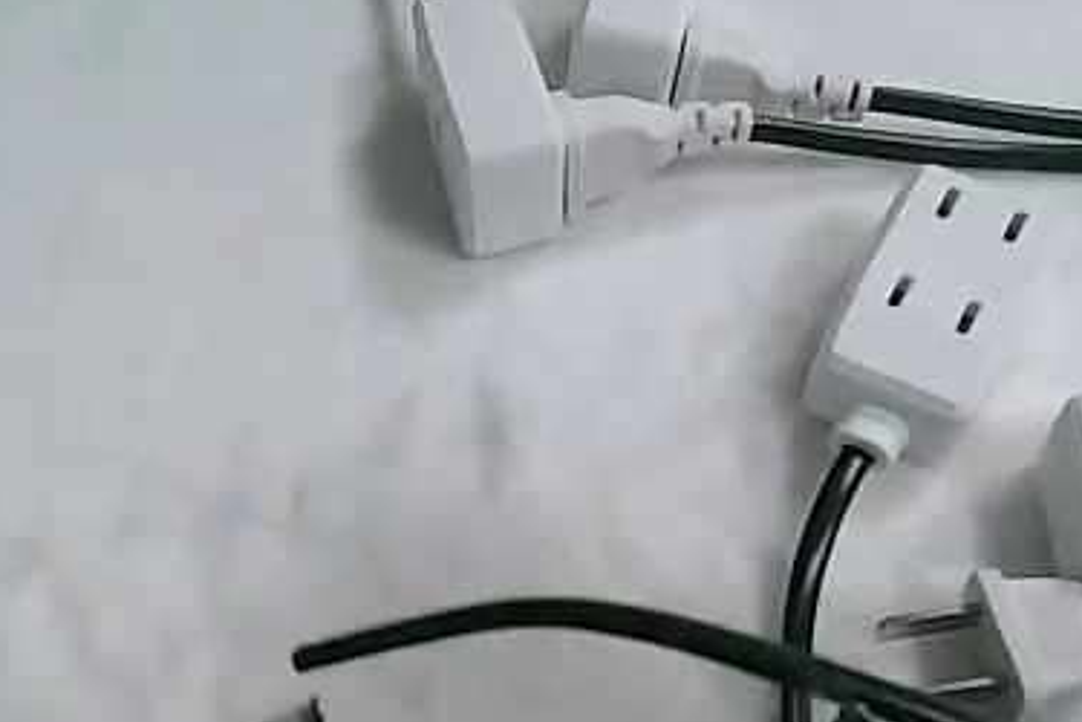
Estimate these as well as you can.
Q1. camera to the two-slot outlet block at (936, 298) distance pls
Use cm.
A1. 22.2 cm

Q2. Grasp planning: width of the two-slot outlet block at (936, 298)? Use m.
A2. 0.028 m

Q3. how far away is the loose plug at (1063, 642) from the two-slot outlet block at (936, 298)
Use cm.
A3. 6.1 cm

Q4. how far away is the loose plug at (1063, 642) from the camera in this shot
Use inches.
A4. 7.8 in

